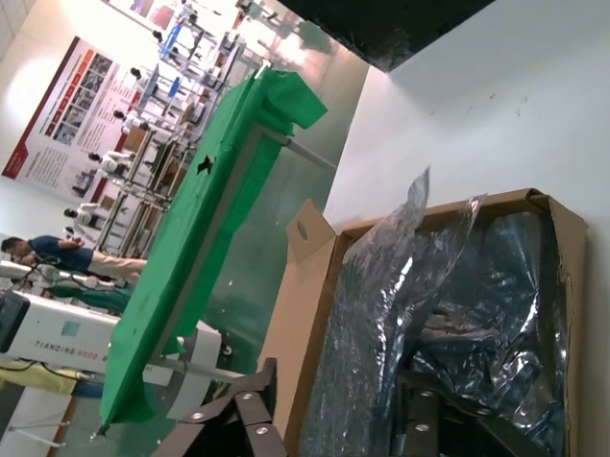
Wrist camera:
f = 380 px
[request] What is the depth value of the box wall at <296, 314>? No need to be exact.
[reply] ~43 cm
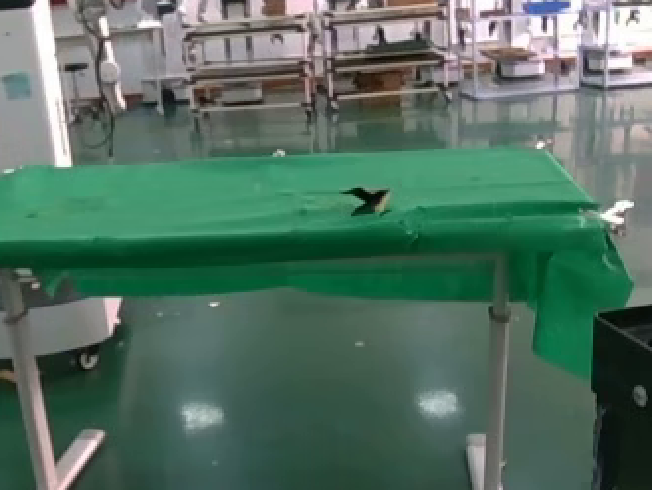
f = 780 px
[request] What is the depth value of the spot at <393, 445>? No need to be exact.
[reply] ~201 cm
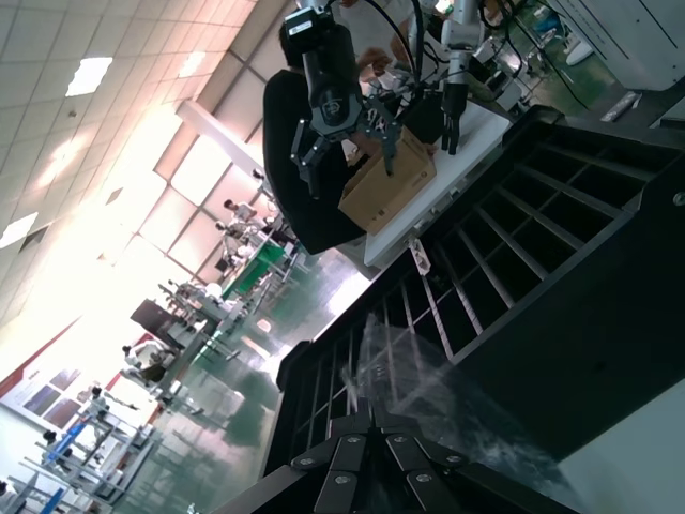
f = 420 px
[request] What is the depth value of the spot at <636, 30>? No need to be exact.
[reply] ~138 cm
